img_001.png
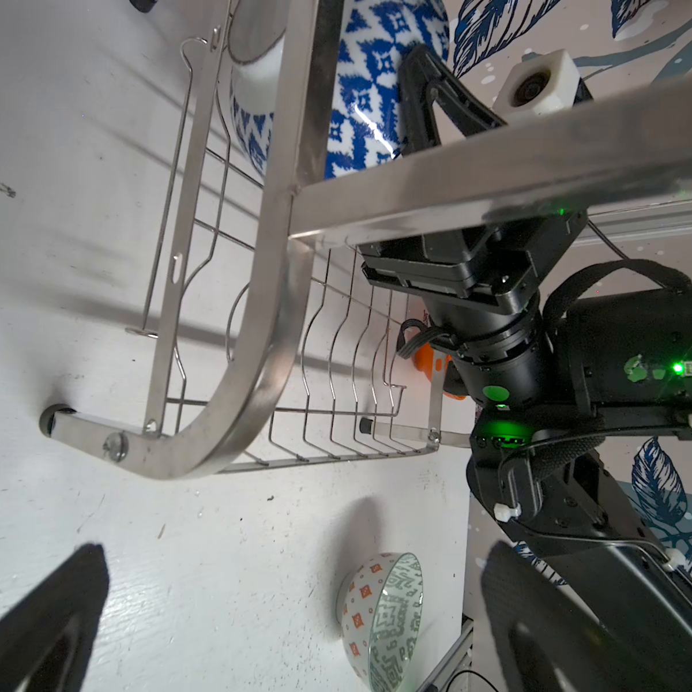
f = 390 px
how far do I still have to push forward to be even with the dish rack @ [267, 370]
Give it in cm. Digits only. 2.4
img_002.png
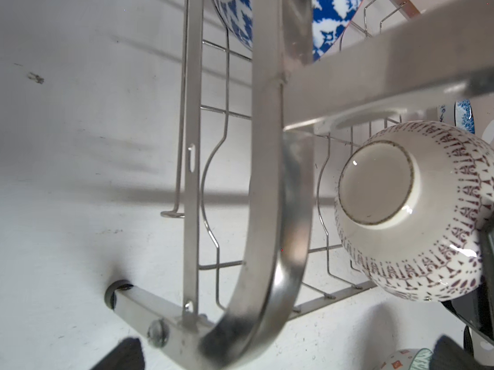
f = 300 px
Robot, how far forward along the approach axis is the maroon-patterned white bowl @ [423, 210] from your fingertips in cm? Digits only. 7.1
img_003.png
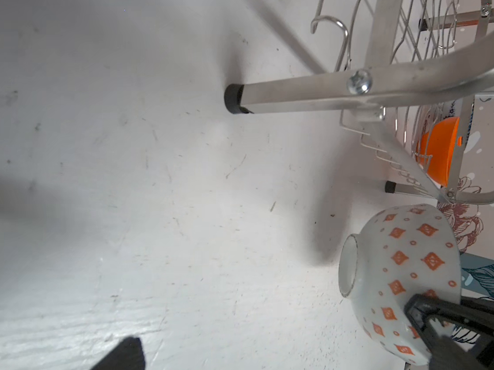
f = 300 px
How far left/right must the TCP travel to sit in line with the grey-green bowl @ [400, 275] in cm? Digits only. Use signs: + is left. -8.2
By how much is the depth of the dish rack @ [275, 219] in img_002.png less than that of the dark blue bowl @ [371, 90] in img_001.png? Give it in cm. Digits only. 8.7
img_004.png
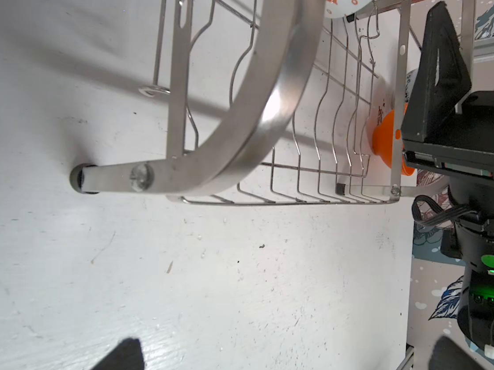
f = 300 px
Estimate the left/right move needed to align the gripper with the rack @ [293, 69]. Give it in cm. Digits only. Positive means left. -0.3
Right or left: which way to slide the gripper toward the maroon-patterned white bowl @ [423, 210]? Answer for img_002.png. right
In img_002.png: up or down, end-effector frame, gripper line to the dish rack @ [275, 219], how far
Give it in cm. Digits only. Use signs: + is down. -4.9
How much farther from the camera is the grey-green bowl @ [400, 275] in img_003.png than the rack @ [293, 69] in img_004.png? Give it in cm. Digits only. 13.1
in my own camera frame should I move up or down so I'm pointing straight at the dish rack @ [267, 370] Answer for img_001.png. up
